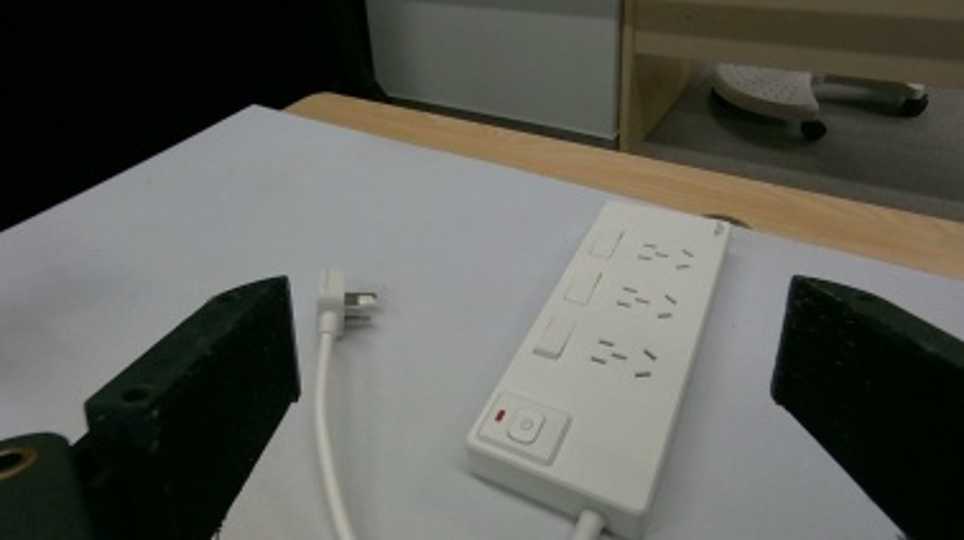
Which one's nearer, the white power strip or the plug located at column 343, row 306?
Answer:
The white power strip sits closer.
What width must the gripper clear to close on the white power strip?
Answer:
Looks like 8 centimetres.
